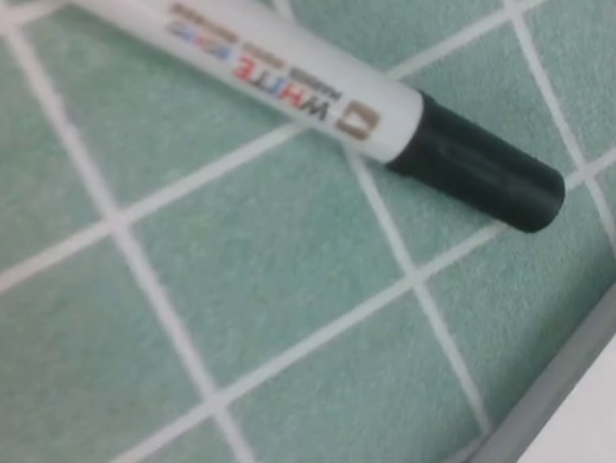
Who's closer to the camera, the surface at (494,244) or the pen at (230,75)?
The pen at (230,75).
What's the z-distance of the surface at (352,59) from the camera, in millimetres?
182 mm.
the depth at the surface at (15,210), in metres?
0.173 m.
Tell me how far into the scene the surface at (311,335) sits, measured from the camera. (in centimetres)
19.0 cm.
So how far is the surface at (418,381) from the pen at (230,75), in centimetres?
7.4 cm.
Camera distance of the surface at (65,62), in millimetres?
176 mm.
